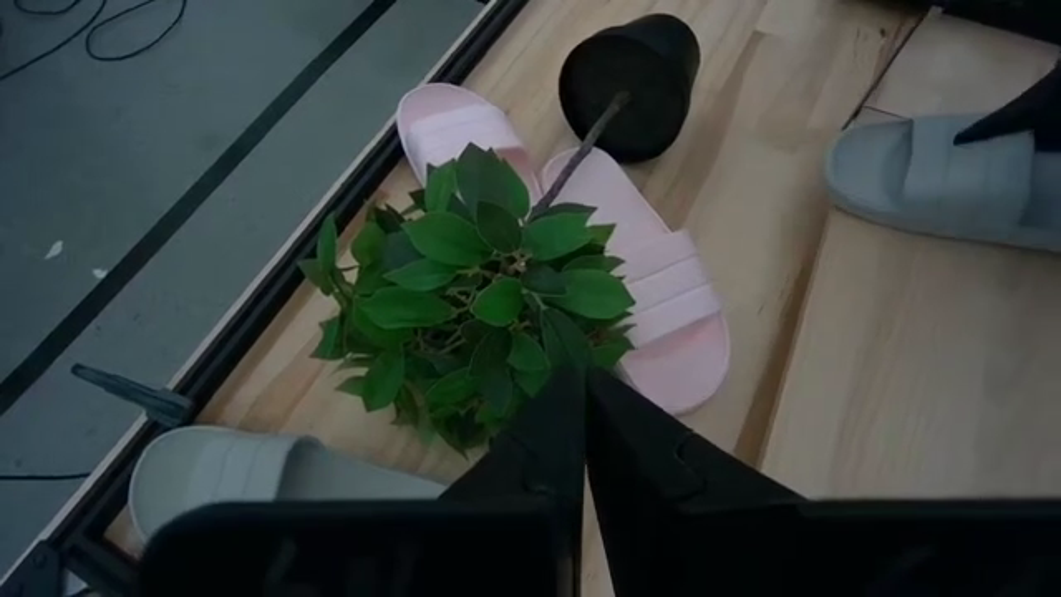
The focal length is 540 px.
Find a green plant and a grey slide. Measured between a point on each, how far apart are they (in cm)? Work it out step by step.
Green plant: at (484, 300), depth ≈ 25.0 cm
Grey slide: at (973, 191), depth ≈ 38.6 cm
Difference across the image ≈ 35.2 cm
Depth difference = 38.6 - 25.0 = 13.6 cm
Distance = √(difference across the image² + depth difference²) = √(35.2² + 13.6²) = 37.7 cm
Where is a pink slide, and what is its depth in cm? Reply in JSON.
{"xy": [675, 364], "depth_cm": 41.0}
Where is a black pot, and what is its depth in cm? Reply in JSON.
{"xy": [639, 58], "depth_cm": 44.6}
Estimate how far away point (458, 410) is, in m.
0.33
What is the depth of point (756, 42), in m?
0.60
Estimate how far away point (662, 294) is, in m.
0.41
